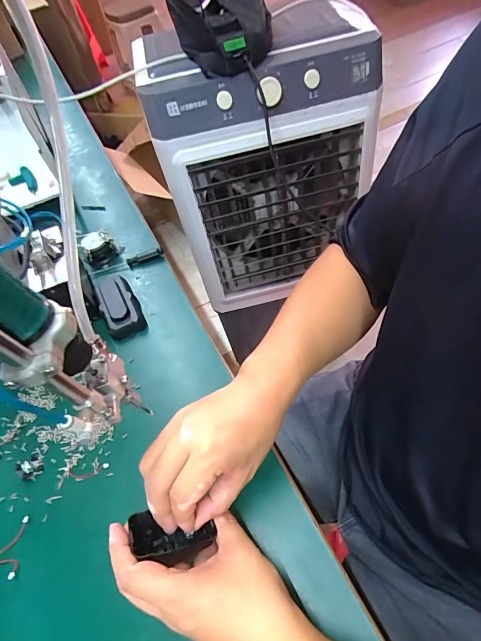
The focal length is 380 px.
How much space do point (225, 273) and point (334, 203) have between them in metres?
0.292

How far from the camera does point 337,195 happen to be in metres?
0.827

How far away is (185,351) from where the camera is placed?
50.9 cm

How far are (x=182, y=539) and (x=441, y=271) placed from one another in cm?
30.3

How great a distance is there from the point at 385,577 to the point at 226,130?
72.1cm

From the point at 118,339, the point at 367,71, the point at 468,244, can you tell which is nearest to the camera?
the point at 468,244

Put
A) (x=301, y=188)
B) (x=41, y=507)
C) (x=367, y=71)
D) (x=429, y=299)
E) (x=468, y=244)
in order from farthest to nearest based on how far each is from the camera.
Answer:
1. (x=301, y=188)
2. (x=367, y=71)
3. (x=41, y=507)
4. (x=429, y=299)
5. (x=468, y=244)

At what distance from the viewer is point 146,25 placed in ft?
7.870

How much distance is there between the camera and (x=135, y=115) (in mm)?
2230

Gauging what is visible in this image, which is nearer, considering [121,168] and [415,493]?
[415,493]

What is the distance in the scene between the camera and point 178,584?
25.9 cm

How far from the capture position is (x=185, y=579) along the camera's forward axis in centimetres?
26.2

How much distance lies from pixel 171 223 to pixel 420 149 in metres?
1.651

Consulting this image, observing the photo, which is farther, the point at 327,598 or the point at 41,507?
the point at 41,507

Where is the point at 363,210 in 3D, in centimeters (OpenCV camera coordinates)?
(12.6, -10.9, 38.8)

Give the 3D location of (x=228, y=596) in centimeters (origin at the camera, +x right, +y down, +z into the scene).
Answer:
(-0.9, 20.1, 25.5)

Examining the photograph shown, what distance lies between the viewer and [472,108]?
0.246 m

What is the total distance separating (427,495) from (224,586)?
0.217 meters

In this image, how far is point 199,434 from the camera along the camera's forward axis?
0.946ft

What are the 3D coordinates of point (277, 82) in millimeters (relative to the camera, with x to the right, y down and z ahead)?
(63, -378, 650)

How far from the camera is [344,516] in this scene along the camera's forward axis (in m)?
0.465

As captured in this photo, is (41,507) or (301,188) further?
(301,188)

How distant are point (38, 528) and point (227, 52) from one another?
2.309 ft
